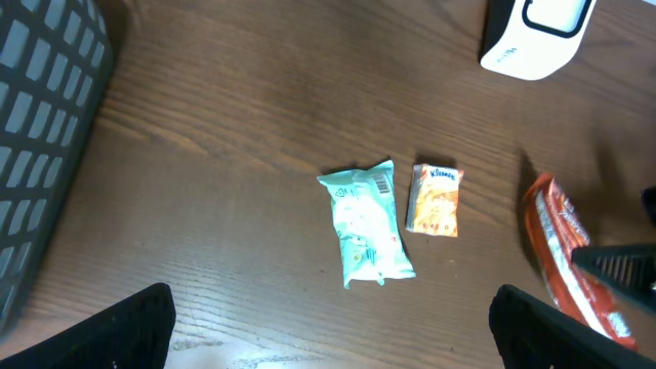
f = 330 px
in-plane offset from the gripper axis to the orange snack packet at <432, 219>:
10.6 centimeters to the right; 11.3 centimeters down.
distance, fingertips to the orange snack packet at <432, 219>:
27.4 centimeters.
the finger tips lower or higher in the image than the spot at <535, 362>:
Higher.
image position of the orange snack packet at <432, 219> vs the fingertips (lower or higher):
Higher.
